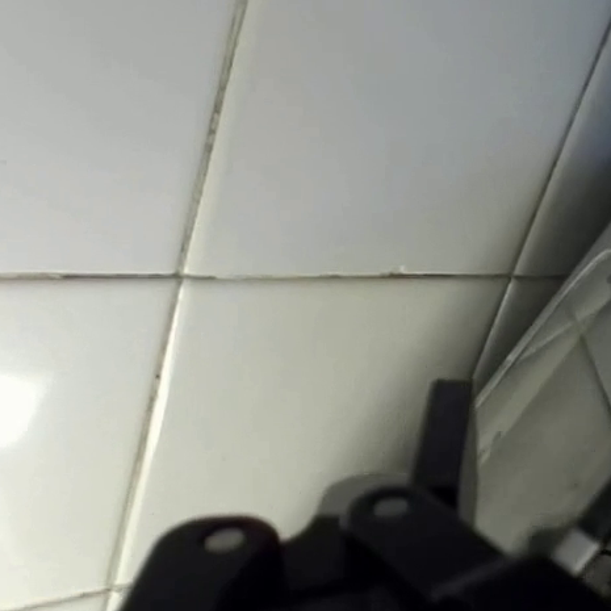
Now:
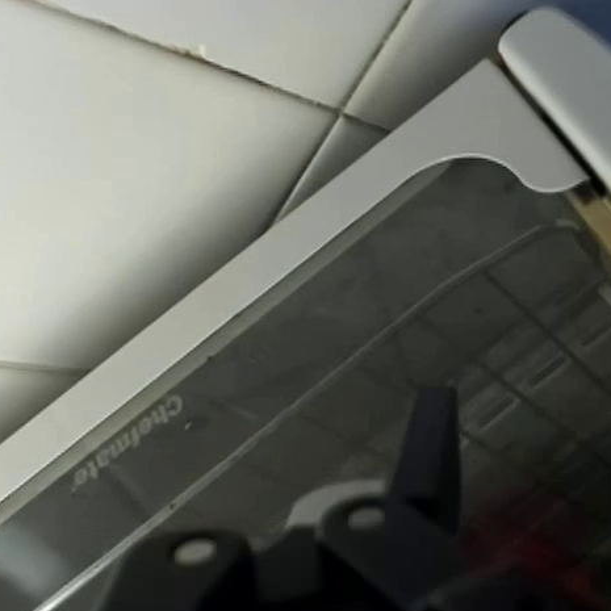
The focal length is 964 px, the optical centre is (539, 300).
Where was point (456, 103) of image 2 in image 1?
[609, 239]
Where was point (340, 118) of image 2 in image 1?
[512, 280]
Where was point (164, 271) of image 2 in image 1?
[397, 442]
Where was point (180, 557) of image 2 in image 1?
on the gripper
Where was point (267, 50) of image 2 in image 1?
[450, 250]
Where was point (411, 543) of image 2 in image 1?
on the gripper
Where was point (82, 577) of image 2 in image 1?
out of view
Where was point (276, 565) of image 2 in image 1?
on the gripper
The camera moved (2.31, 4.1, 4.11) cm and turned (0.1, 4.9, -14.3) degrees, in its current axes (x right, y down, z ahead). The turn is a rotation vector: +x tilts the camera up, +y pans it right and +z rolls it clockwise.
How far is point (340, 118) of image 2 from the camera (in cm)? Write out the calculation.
In image 1: (512, 280)
Lens distortion: small
Without the rotation = (512, 280) rotated by (-0.1, -4.9, 14.3) degrees = (436, 265)
Shift in y = 265 - 118 = 147 px
Pixels from centre = 265 - 300 = -35 px
Depth = (focal length * move down - pixels from centre * move ahead) / shift = (964 * 4.1 - (-35) * 4.11) / 147 = (3952.4 - (-143.85)) / 147 = 4096.25 / 147 = 27.9 cm
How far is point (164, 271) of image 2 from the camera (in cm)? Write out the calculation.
In image 1: (397, 442)
Lens distortion: small
Without the rotation = (397, 442) rotated by (-0.1, -4.9, 14.3) degrees = (281, 396)
Shift in y = 396 - 271 = 125 px
Pixels from centre = 396 - 300 = 96 px
Depth = (focal length * move down - pixels from centre * move ahead) / shift = (964 * 4.1 - 96 * 4.11) / 125 = (3952.4 - 394.56) / 125 = 3557.84 / 125 = 28.5 cm
